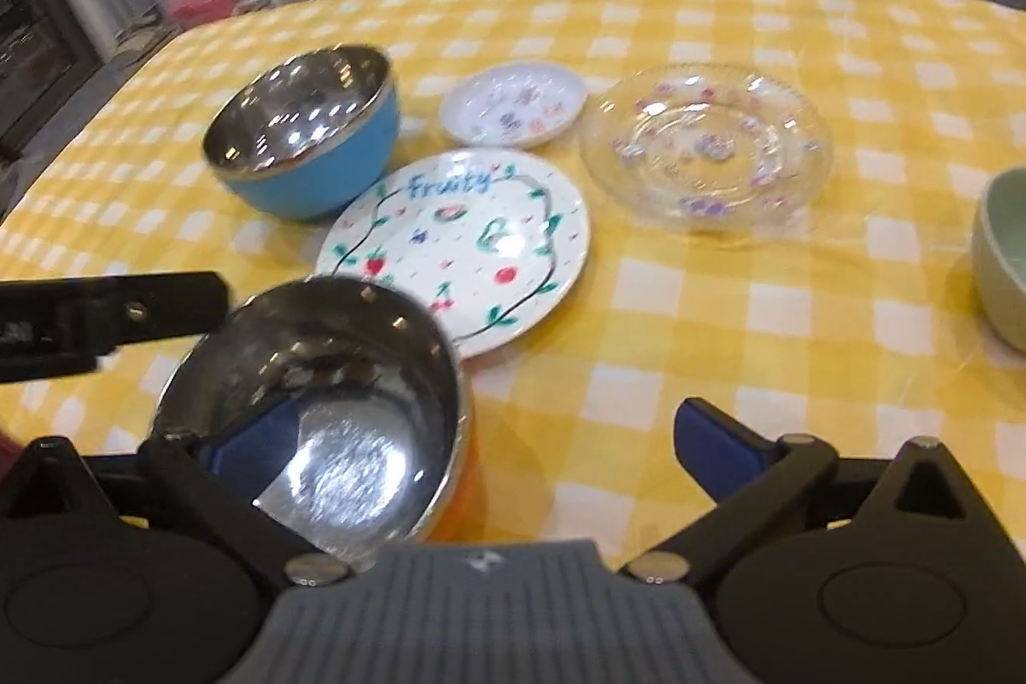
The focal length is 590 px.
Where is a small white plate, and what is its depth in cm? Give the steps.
Pixel: (514, 104)
Opposite edges: (440, 105), (584, 105)
Span in pixels = 584 - 440 = 144 px
Real span ~ 10.0 cm
Depth = focal length * real span / span in pixels = 590 * 10.0 / 144 = 41.0 cm
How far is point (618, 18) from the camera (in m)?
0.461
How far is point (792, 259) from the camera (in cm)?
26.9
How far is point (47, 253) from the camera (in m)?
0.454
